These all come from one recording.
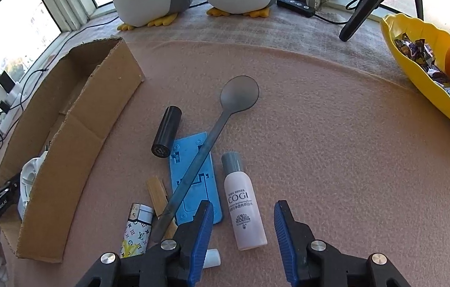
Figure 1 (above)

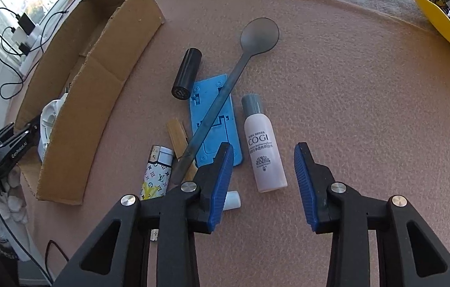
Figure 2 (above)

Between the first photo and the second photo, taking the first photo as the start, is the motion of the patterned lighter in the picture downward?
no

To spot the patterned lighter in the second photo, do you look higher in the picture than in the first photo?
yes

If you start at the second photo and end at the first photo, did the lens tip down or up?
up

